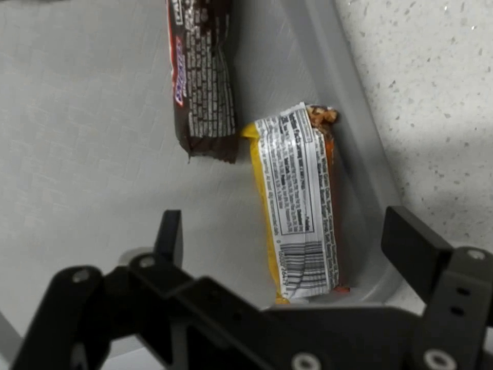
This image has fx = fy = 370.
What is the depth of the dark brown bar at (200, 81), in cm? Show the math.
Actual size ≈ 3.0 cm
Opposite edges: (172, 83), (230, 79)
Size in pixels = √((230 - 172)² + (83 - 79)²) = 58 px
Distance from the camera = focal length × actual size / size in pixels = 370 × 3.0 / 58 = 19.1 cm
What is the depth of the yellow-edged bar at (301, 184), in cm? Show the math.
Actual size ≈ 11.0 cm
Opposite edges: (286, 110), (323, 293)
Size in pixels = √((323 - 286)² + (293 - 110)²) = 187 px
Distance from the camera = focal length × actual size / size in pixels = 370 × 11.0 / 187 = 21.8 cm
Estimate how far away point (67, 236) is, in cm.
25.1
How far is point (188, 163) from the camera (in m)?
0.224
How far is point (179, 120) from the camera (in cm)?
19.4
